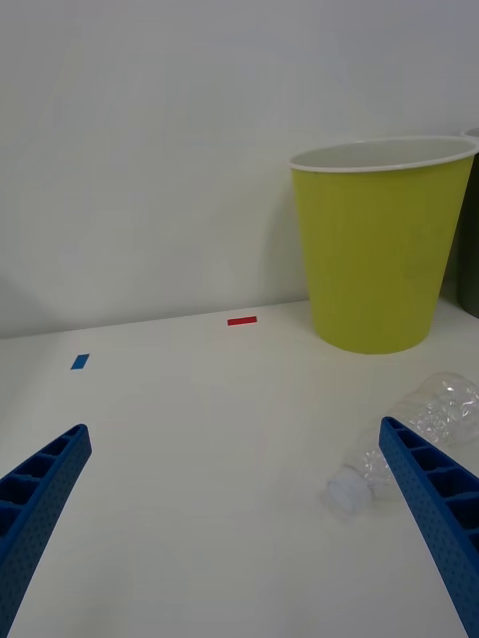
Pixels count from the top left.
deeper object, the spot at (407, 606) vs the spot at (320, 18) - the spot at (320, 18)
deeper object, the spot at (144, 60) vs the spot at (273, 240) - the spot at (273, 240)
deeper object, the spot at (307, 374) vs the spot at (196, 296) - the spot at (196, 296)
